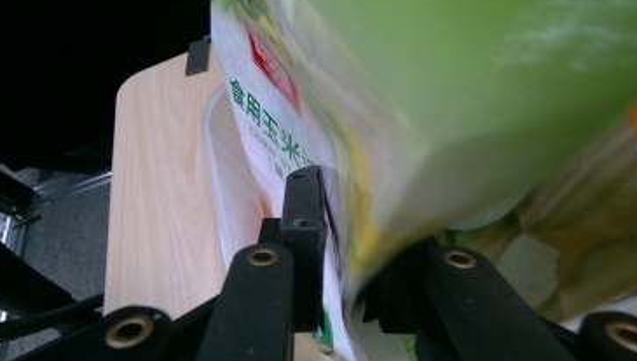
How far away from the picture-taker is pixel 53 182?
124.6 centimetres

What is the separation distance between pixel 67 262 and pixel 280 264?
125.6 cm

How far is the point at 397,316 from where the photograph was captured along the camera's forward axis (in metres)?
0.081

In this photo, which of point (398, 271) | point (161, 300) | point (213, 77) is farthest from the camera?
point (213, 77)

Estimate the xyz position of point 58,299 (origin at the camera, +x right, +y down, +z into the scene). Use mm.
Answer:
(-309, 141, 436)

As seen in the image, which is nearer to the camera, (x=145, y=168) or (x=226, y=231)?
(x=226, y=231)

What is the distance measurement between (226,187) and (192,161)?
0.138 m

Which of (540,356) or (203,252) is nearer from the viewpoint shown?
(540,356)

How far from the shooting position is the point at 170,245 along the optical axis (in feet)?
0.828

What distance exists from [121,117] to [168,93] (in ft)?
0.157

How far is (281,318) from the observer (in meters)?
0.057

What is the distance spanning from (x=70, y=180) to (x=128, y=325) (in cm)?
142.0

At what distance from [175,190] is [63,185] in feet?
3.975

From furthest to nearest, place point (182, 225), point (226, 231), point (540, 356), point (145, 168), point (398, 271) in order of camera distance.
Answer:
point (145, 168) > point (182, 225) > point (226, 231) > point (398, 271) > point (540, 356)

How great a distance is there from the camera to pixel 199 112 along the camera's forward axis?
12.25 inches

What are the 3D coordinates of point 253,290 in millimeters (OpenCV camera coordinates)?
(-11, 18, 63)

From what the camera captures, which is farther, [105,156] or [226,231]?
[105,156]

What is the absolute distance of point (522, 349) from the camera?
52mm

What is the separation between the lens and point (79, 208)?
45.79 inches

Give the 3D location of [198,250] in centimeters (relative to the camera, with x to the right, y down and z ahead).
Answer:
(-7.9, 4.6, 24.6)

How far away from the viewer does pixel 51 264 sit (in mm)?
1080

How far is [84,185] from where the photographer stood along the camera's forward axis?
120.6cm

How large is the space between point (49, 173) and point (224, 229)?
1441mm
